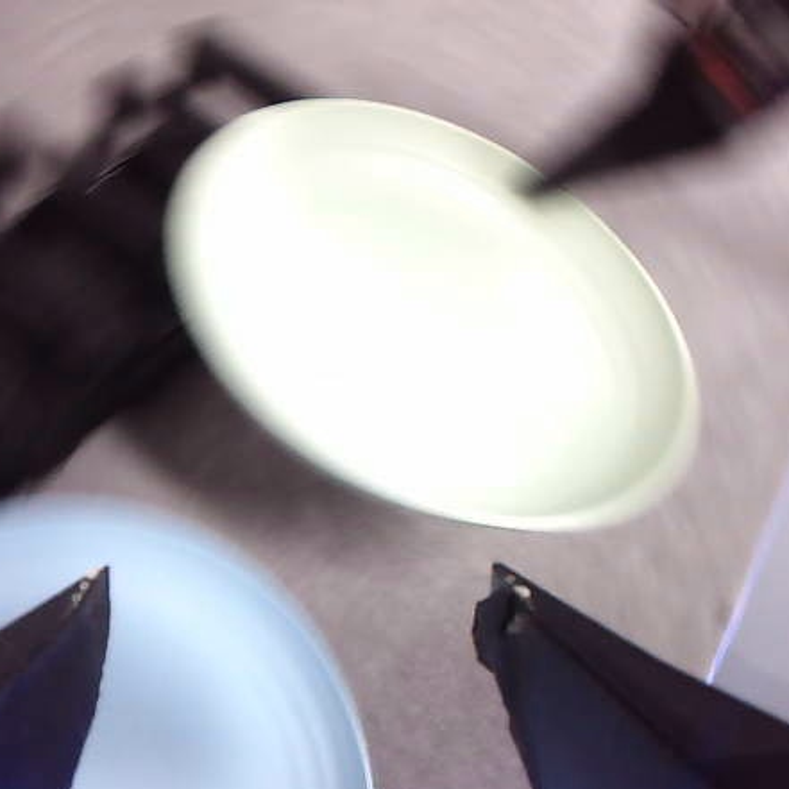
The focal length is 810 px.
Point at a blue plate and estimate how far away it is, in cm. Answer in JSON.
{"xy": [213, 716], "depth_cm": 29.7}
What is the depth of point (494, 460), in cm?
30.8
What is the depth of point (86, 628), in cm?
11.3
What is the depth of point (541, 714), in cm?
10.8
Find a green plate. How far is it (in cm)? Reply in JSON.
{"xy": [430, 312], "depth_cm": 34.3}
